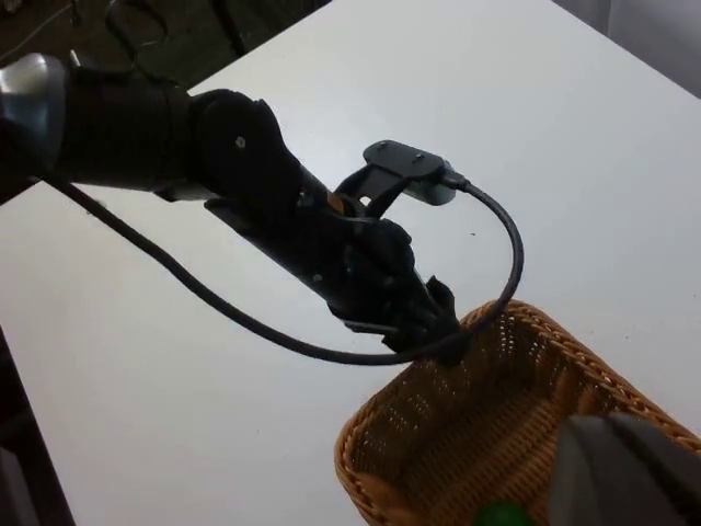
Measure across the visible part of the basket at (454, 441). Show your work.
Actual size: about 20.2 cm
Edge pixels: (350, 497), (615, 372)
Size in pixels = sqrt((615 - 350)^2 + (497 - 372)^2) = 293 px
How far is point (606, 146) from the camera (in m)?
0.635
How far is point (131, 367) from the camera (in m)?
0.631
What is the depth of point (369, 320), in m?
0.416
